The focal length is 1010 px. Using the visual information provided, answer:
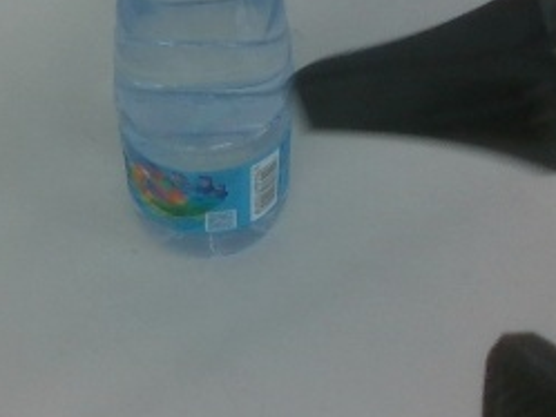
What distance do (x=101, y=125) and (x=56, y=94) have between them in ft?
0.099

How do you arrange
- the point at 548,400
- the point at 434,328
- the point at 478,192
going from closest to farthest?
the point at 548,400 → the point at 434,328 → the point at 478,192

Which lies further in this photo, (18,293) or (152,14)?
(18,293)

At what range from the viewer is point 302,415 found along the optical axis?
0.361 m

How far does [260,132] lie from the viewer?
1.137 ft

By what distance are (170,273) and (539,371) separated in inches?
11.64

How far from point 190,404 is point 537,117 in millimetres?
164

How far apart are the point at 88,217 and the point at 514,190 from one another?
17.4 centimetres

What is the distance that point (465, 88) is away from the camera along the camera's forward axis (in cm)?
27.0

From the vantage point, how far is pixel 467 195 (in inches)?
16.72

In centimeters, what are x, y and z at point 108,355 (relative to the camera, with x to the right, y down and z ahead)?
(-6.3, 5.5, 37.3)

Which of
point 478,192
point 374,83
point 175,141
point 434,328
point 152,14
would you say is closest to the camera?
point 374,83

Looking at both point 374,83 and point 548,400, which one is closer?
point 548,400

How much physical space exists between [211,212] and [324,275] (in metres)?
0.054

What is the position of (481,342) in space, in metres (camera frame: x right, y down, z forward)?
(0.073, 0.048, 0.382)

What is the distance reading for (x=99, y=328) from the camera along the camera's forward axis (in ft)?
1.249

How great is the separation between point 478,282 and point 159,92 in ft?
0.488

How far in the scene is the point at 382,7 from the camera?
0.496m

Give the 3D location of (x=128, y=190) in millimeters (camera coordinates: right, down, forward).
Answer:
(-63, -7, 423)

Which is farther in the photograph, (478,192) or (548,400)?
(478,192)

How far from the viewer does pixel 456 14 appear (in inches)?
19.43

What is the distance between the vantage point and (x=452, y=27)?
0.891ft

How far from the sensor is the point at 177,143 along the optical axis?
1.127 feet
